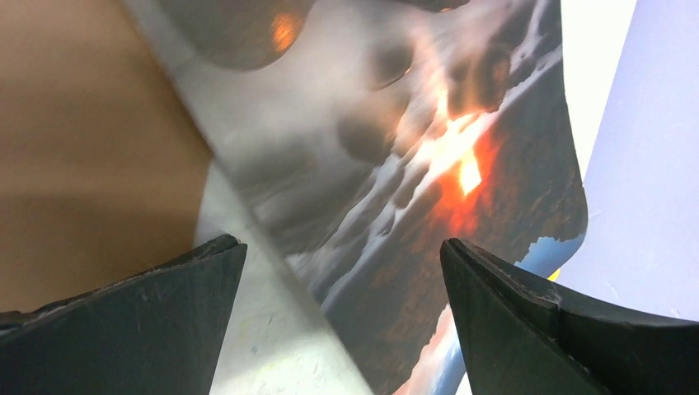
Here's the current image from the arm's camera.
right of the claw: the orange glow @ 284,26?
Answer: no
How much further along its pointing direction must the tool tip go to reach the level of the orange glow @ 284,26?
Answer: 62mm
